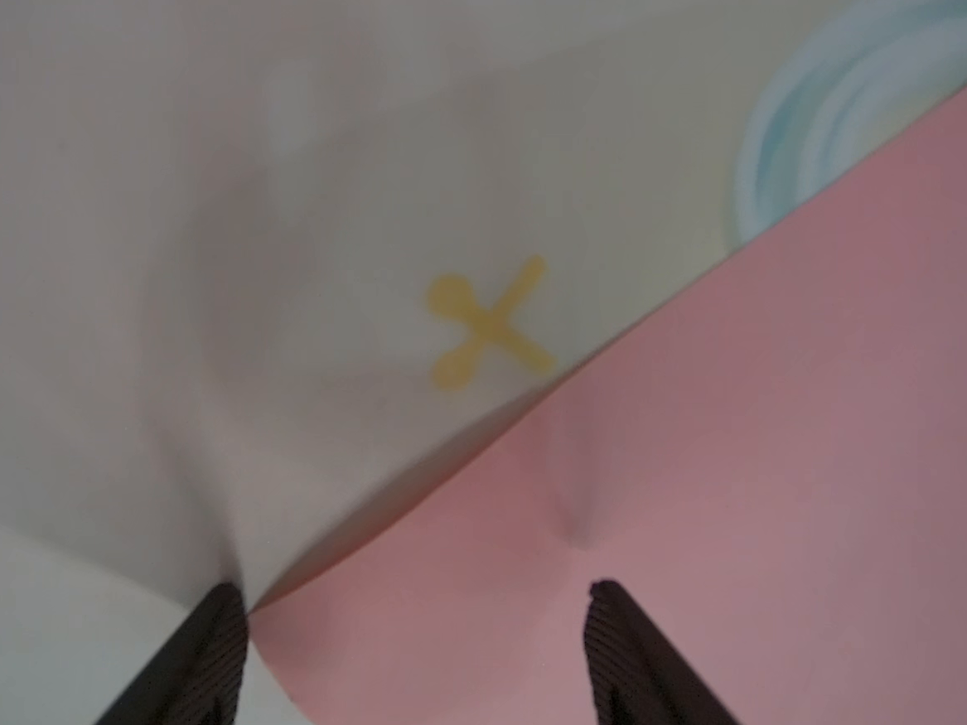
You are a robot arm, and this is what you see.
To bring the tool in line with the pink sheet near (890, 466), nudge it right.
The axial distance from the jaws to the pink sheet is 0.8 inches.
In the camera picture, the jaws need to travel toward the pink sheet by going up.
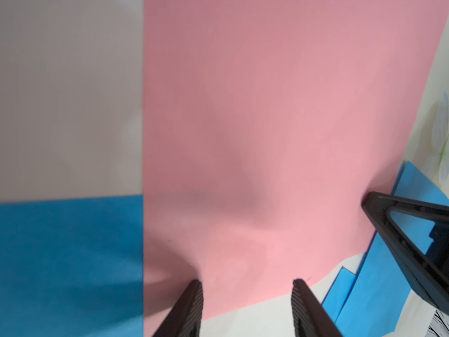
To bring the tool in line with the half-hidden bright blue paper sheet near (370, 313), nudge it right.
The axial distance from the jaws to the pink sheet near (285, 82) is 1.2 inches.
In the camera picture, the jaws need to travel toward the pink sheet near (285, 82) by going up.
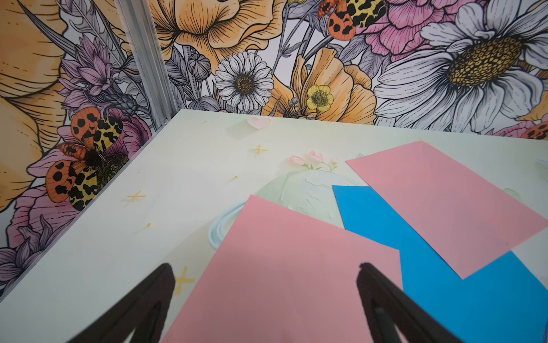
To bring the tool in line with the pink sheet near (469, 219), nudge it right.
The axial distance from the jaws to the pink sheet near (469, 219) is 5.1 inches.
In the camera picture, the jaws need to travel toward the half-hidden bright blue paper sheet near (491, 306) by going down.
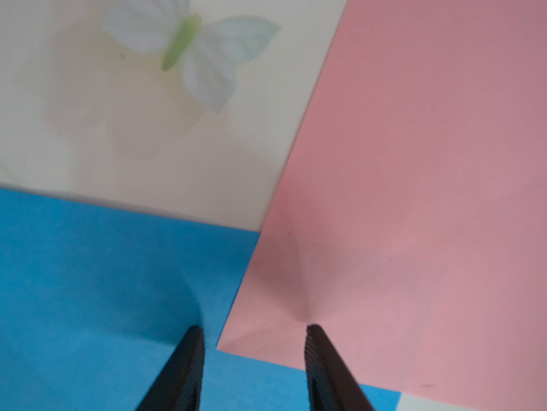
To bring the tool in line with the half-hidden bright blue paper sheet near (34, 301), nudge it left.
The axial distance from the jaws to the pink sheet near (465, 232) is 1.1 inches.
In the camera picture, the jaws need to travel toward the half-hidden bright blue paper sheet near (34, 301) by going up.
